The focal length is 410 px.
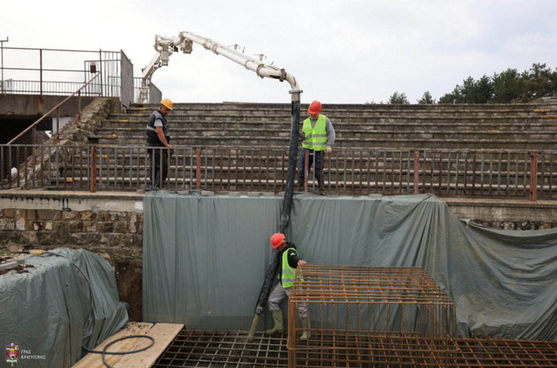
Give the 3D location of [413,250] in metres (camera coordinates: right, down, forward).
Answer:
(2.14, 1.05, 6.56)

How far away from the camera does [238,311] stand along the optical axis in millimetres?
6934

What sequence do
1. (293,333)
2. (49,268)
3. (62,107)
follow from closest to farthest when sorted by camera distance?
1. (293,333)
2. (49,268)
3. (62,107)

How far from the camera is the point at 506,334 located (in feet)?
20.8

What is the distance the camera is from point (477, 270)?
646 cm

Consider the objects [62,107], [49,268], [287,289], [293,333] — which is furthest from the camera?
[62,107]

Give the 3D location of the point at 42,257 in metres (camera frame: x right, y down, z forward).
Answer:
(-3.45, 1.08, 6.00)

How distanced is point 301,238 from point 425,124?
6.34 metres

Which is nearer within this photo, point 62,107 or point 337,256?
point 337,256

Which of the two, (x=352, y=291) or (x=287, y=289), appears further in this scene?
(x=287, y=289)

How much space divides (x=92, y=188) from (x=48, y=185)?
3.42ft

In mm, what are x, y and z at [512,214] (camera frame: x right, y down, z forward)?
(3802, 494, 6695)

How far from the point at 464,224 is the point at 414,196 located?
2.85ft

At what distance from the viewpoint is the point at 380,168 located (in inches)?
344

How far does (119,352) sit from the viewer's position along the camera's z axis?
230 inches

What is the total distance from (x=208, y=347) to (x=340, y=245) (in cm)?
262

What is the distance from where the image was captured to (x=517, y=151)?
6816mm

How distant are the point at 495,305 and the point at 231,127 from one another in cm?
781

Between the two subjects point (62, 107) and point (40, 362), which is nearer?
point (40, 362)

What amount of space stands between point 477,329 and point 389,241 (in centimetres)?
185

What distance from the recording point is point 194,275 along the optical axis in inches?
273

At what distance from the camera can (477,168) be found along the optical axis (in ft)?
28.6

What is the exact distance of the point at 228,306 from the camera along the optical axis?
6.93 m
